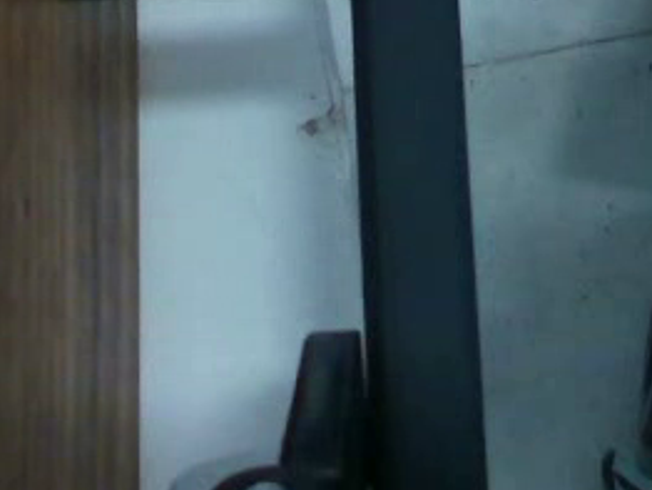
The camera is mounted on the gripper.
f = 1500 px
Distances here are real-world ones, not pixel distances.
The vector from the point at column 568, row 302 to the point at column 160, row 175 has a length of 54.1 centimetres.
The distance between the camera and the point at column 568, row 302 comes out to 78.5 centimetres.
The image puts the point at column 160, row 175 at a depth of 26.9 centimetres.
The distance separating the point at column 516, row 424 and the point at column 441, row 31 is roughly 60.6 centimetres.
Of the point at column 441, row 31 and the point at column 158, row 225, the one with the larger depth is the point at column 158, row 225.
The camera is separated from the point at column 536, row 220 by 79.5 centimetres.
